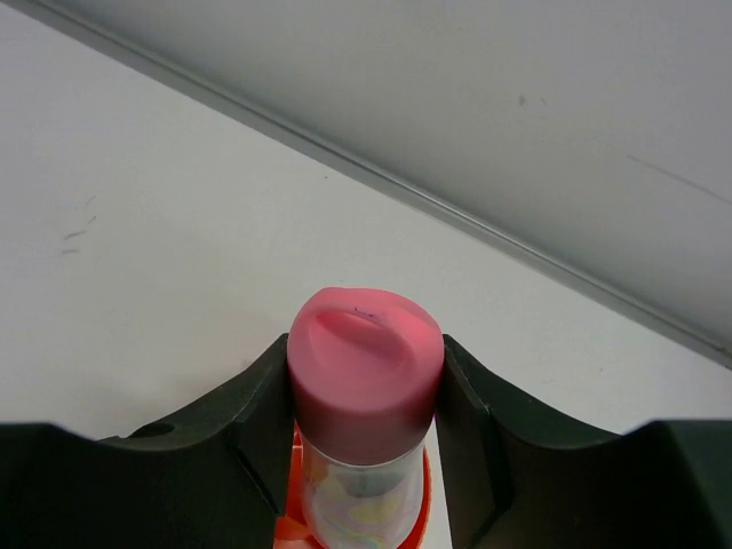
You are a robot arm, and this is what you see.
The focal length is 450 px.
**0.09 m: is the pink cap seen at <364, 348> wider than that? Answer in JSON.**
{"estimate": false}

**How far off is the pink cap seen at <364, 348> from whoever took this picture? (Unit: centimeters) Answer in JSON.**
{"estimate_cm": 11.6}

